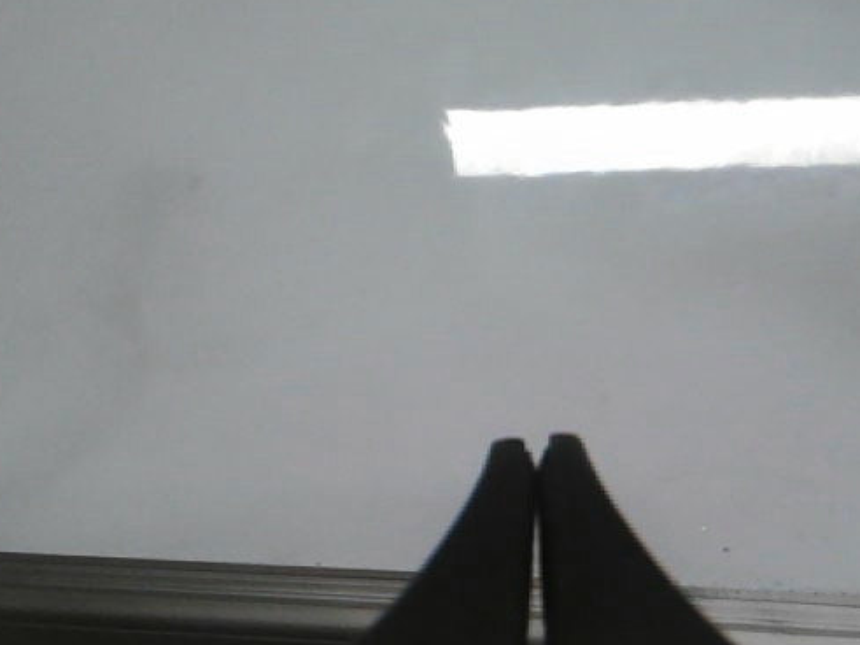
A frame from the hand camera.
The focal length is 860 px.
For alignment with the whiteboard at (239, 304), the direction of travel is left.
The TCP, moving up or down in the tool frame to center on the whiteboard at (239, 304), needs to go 2.0 in down.
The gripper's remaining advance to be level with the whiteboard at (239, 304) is 7.5 in.
